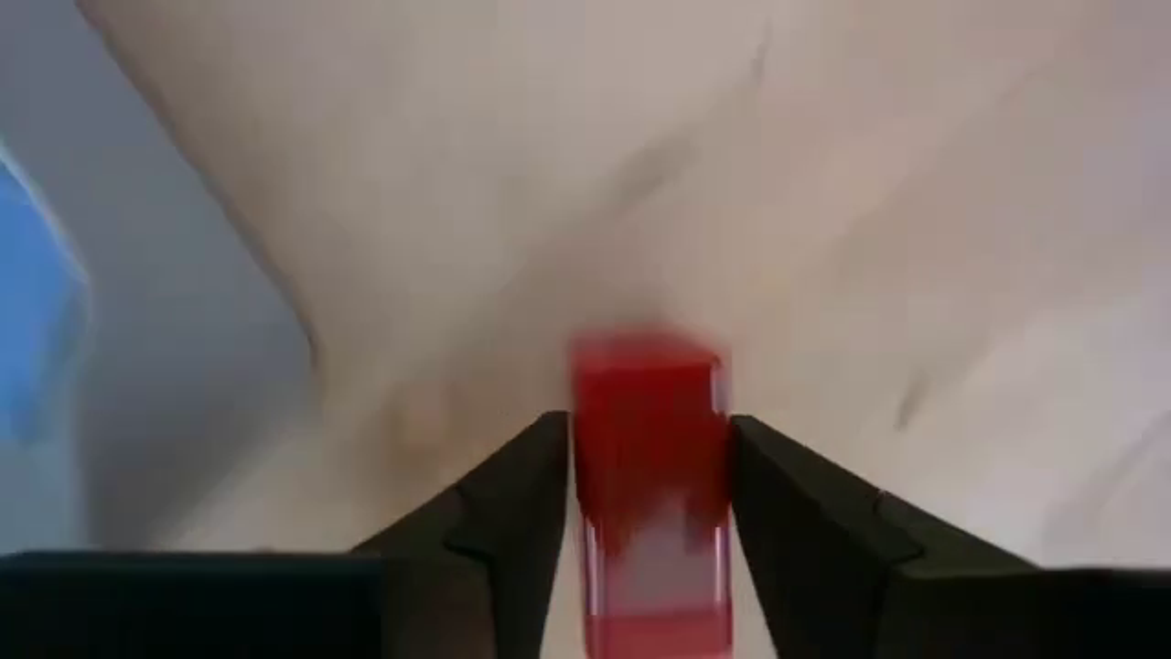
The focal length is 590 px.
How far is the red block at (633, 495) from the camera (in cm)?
10.0
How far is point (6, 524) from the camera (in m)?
0.132
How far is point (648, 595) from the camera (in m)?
0.101
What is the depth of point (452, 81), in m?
0.130
